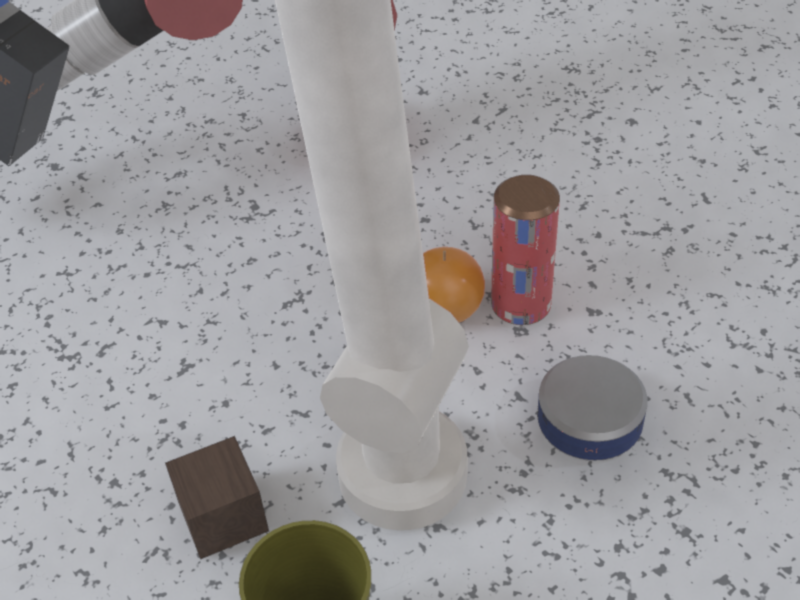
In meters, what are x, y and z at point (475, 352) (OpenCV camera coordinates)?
(0.065, 0.045, 0.973)

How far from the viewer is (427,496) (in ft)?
2.745

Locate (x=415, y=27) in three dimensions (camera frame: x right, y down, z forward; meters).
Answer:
(0.018, -0.313, 1.305)

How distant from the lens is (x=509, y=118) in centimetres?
118.6

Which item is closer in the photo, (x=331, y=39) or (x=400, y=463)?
(x=331, y=39)

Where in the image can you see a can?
(524,248)

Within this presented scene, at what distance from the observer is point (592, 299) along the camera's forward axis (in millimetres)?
1009

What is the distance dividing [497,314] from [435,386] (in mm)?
239

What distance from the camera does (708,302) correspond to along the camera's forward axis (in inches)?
39.40

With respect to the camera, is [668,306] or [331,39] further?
[668,306]

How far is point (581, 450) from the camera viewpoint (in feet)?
2.891

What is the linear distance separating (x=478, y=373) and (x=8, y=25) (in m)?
0.461

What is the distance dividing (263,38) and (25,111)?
61.4cm

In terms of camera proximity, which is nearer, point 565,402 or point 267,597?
point 267,597

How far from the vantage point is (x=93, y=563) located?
85.0 centimetres

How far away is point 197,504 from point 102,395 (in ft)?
0.620

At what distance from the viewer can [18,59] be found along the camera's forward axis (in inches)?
27.33

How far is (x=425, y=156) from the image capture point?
1.150 m
